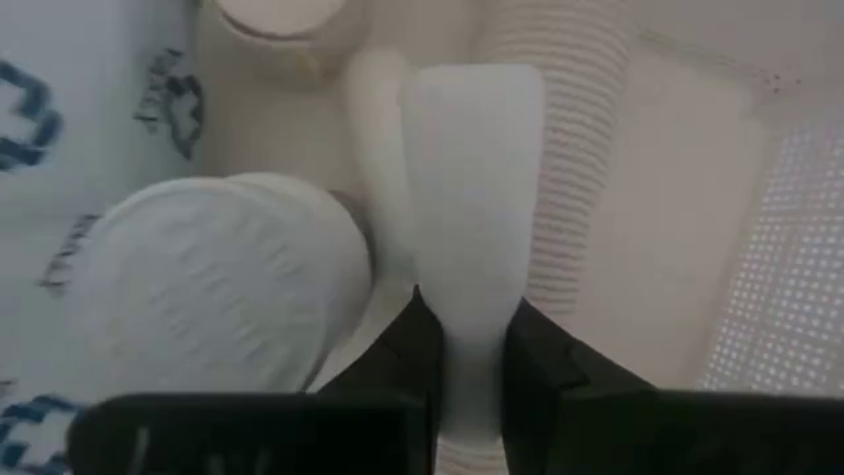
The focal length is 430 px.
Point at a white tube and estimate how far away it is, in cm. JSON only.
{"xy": [472, 114], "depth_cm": 7.0}
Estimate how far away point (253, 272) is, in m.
0.08
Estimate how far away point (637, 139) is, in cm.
15.3
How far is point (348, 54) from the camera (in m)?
0.12
